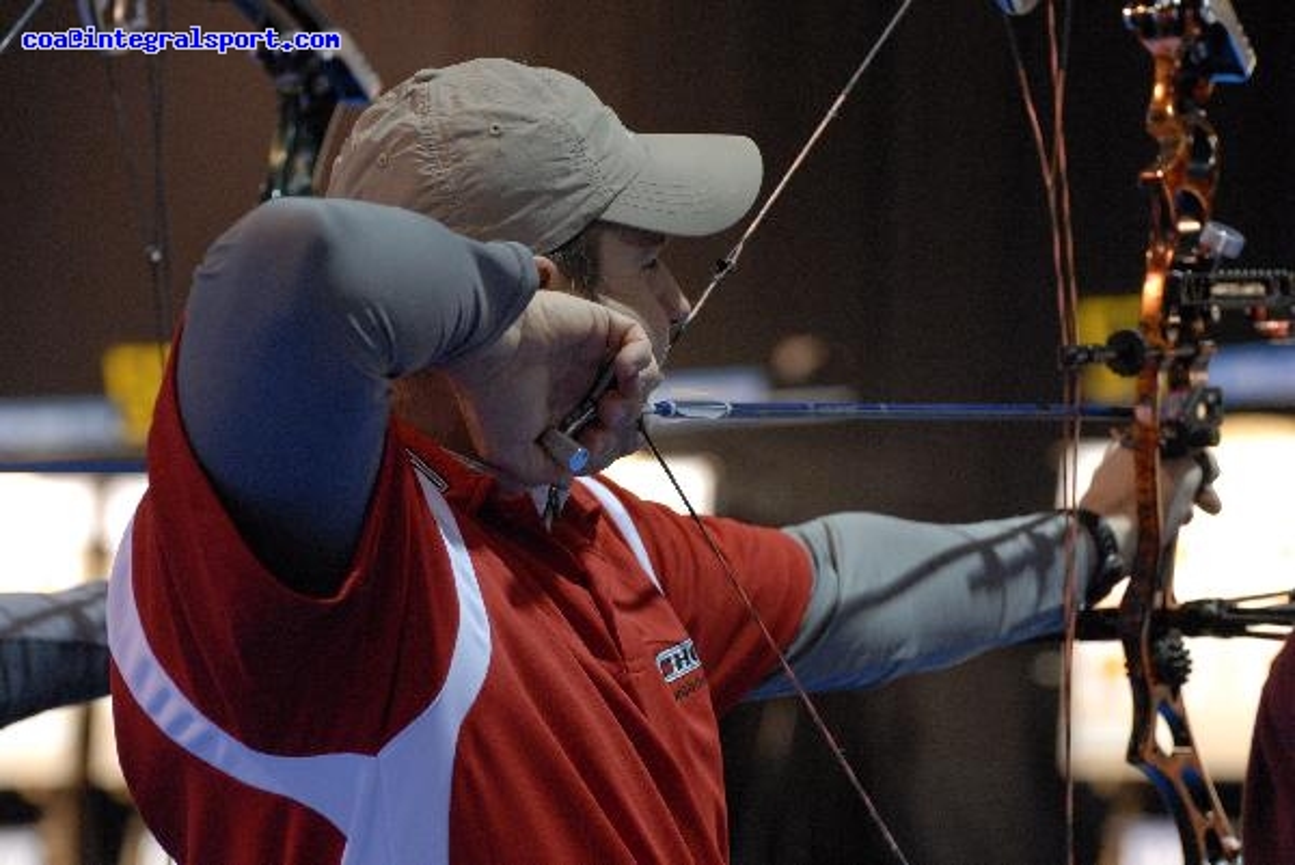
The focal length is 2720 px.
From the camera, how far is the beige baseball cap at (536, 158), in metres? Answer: approx. 1.618 metres
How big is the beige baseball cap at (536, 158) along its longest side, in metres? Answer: approx. 0.244 metres
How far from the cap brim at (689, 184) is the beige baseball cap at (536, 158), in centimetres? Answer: approx. 13.8 centimetres
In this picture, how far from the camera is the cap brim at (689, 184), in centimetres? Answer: approx. 172.0 centimetres
